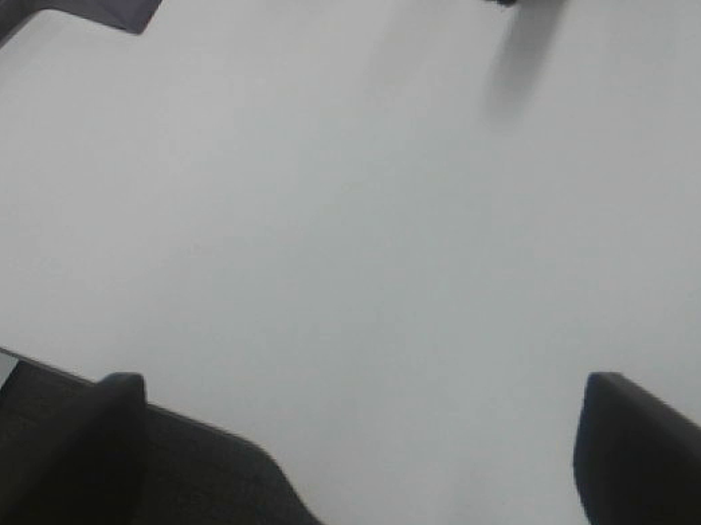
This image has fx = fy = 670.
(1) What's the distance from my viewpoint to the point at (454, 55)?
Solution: The point at (454, 55) lies at roughly 0.458 m from the camera.
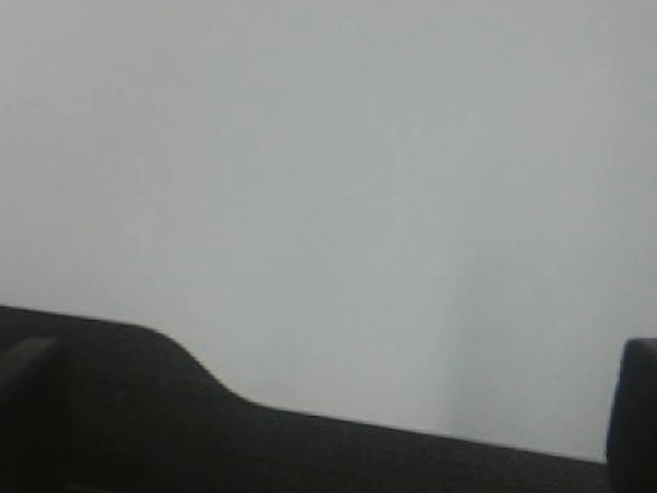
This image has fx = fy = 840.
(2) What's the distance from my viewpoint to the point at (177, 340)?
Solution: The point at (177, 340) lies at roughly 0.353 m from the camera.
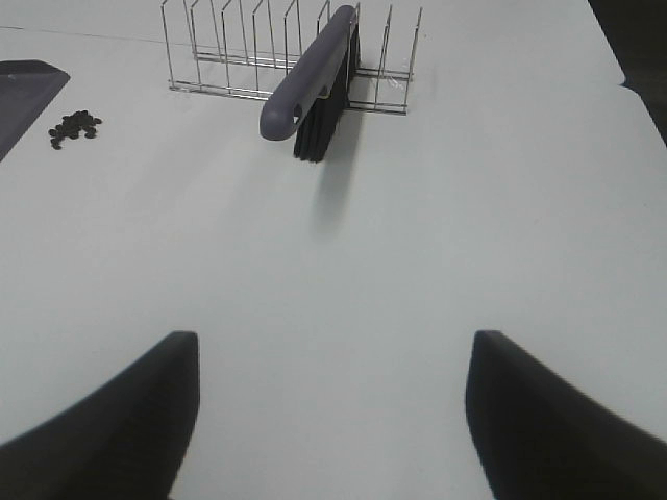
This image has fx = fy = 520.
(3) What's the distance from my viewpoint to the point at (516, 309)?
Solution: The point at (516, 309) lies at roughly 0.436 m from the camera.
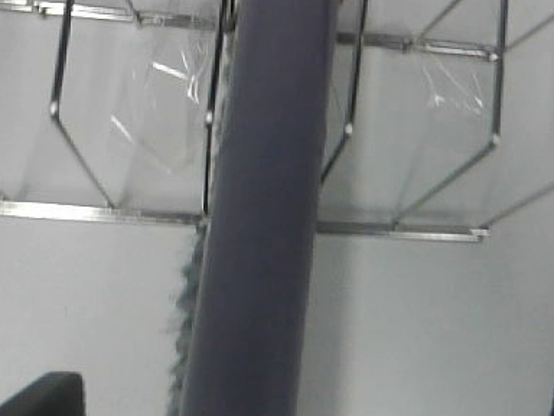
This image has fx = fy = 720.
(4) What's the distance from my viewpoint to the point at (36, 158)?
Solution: The point at (36, 158) lies at roughly 0.280 m from the camera.
